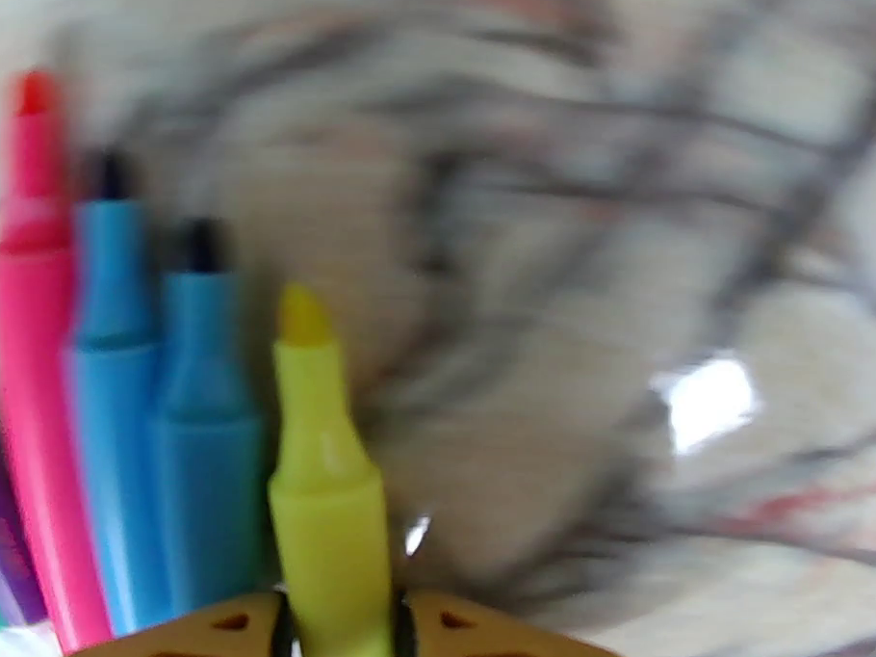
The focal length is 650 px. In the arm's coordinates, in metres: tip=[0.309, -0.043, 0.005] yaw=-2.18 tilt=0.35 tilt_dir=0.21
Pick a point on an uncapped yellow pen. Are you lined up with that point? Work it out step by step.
Uncapped yellow pen: pixel (327, 469)
Spot straight below the gripper: (362, 567)
Offset right in the image ≈ -0.002 m
Offset up in the image ≈ 0.024 m
Image right, in the arm's axes = (cos(yaw), sin(yaw)) = (cos(-2.18), sin(-2.18)) = (-0.572, -0.820)
Image up, in the arm's axes = (-sin(yaw), cos(yaw)) = (0.820, -0.572)
Move = offset right × image right + offset up × image up = -0.002 × (-0.572, -0.820) + 0.024 × (0.820, -0.572) = (0.021, -0.012) m
Goal = tip + move = (0.309, -0.043) + (0.021, -0.012) = (0.330, -0.055) m
Distance to move = √(0.021² + (-0.012)²) = 0.024 m
Lined up (within 0.02 m)? 0.024 ≥ 0.02, so no
